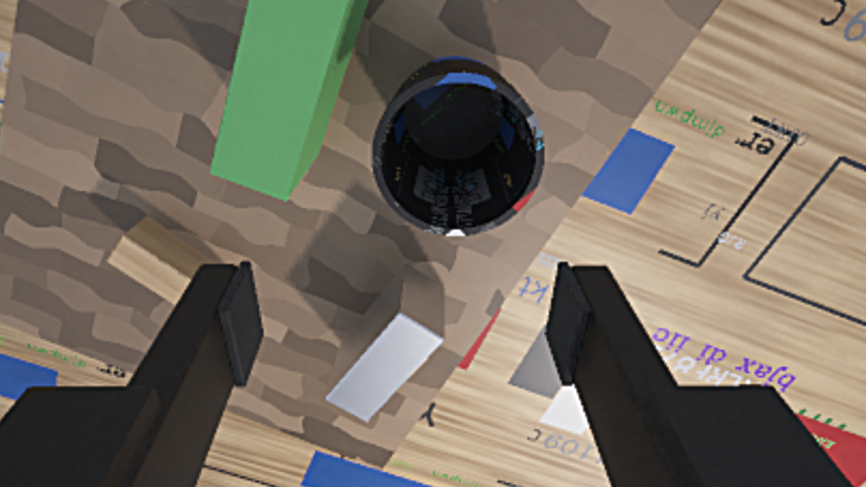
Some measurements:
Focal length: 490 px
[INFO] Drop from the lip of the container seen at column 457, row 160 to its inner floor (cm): 6.6
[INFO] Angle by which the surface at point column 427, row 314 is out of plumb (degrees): 1
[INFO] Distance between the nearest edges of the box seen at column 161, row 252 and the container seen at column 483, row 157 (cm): 12.5
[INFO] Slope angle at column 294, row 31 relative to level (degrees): 0
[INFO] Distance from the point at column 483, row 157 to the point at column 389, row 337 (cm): 9.8
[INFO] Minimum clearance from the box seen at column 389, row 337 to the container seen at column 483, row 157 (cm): 5.8
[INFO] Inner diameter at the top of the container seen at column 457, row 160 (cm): 5.5
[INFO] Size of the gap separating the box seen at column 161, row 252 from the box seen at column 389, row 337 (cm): 7.3
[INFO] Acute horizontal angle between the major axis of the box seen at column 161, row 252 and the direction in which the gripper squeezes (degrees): 40
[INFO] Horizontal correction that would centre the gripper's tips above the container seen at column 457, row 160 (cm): 1.8
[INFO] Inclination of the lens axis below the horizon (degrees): 61
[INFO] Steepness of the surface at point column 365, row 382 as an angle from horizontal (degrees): 0
